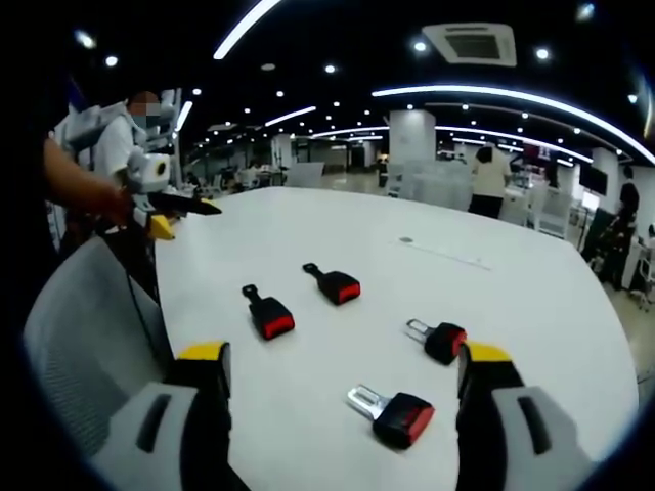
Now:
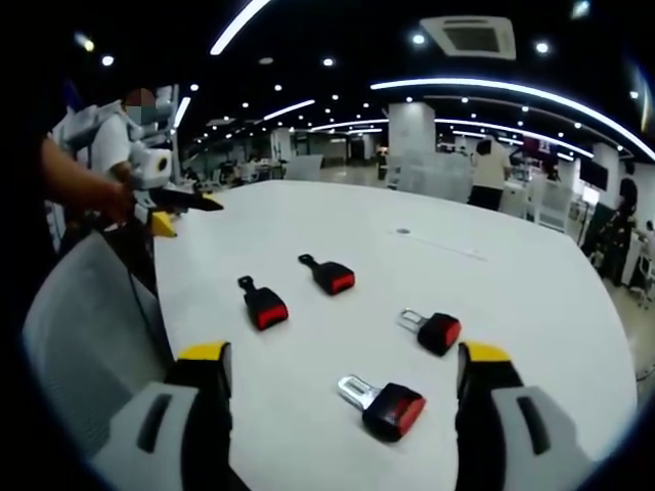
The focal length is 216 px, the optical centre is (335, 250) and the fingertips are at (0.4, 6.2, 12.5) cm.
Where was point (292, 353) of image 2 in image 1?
[299, 363]
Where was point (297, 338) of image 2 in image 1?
[303, 348]
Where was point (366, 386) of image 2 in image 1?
[376, 396]
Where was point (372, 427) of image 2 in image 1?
[382, 435]
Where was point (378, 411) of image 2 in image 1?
[388, 421]
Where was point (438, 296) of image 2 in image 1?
[442, 303]
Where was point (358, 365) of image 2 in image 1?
[365, 374]
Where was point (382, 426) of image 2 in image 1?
[393, 434]
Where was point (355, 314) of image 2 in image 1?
[361, 324]
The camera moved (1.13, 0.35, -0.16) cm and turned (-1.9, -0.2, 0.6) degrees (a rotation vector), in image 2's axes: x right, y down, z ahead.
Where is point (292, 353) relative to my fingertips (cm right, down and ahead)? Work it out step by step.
Same point in image 1: (299, 363)
Lens distortion: too large to triangulate
Depth by eye ≈ 24.2 cm
Right of the camera ≈ -5.3 cm
Down from the camera ≈ 12.7 cm
Offset = (right, down, depth) - fingertips = (-5.3, 12.7, 24.2) - (0.4, 6.2, 12.5) = (-5.7, 6.5, 11.7) cm
Would closing now pinch that exact spot? no
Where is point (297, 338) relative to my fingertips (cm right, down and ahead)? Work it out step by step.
Same point in image 1: (303, 348)
Lens distortion: small
Without the rotation = (303, 348) rotated by (1.9, 0.2, -0.6) degrees = (305, 340)
Shift in x = 305 - 297 = 8 px, too small to triangulate
Depth by eye ≈ 26.5 cm
Right of the camera ≈ -5.0 cm
Down from the camera ≈ 11.5 cm
Offset = (right, down, depth) - fingertips = (-5.0, 11.5, 26.5) - (0.4, 6.2, 12.5) = (-5.4, 5.3, 14.0) cm
Would closing now pinch that exact spot? no
